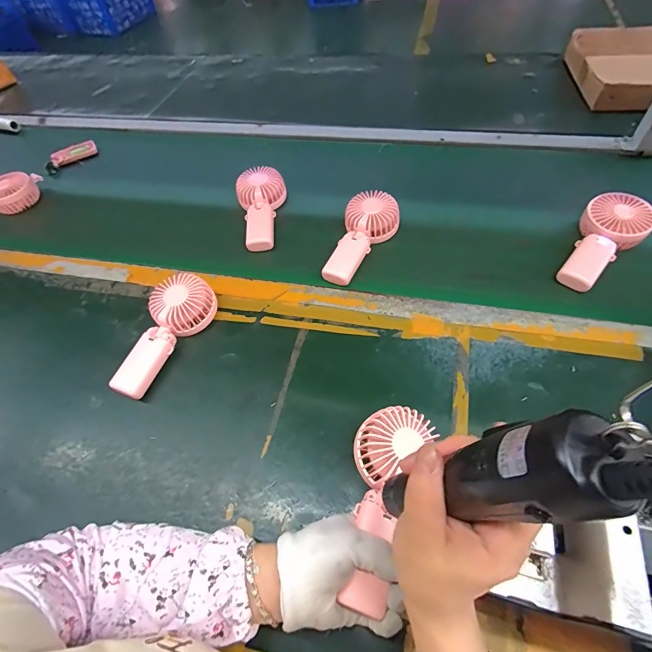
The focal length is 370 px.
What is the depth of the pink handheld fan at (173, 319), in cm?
51.3
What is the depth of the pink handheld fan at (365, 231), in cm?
58.6
